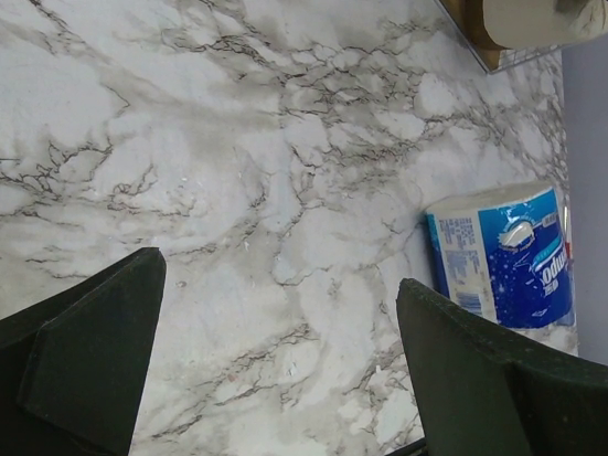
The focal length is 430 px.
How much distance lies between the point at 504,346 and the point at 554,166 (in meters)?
0.682

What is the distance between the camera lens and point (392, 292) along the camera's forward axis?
1.246ft

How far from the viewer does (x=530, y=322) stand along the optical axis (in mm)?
353

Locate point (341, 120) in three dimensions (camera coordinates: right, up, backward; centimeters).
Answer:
(3.0, 8.6, -35.1)

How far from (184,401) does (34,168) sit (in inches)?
5.85

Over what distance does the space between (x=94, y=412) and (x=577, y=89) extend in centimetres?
83.6

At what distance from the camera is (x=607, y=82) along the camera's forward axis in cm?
68.6

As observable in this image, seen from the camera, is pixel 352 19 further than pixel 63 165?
Yes

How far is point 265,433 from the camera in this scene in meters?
0.281

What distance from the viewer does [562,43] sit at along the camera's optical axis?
0.420m

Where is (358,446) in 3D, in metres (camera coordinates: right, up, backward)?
(0.043, -0.173, -0.338)

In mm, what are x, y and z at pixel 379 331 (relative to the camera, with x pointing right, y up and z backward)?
(63, -88, -365)

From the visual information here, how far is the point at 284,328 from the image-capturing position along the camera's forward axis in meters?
0.298

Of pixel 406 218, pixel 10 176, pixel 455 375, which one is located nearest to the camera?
pixel 455 375

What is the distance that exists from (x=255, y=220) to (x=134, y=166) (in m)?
0.085

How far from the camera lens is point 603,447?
5.5 centimetres

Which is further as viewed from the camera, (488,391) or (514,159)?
(514,159)

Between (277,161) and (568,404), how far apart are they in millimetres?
263

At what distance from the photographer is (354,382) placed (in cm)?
34.1

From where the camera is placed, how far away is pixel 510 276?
352mm

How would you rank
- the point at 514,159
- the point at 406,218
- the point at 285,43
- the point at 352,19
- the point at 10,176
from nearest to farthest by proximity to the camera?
the point at 10,176, the point at 285,43, the point at 352,19, the point at 406,218, the point at 514,159

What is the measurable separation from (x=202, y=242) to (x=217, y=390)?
91 mm
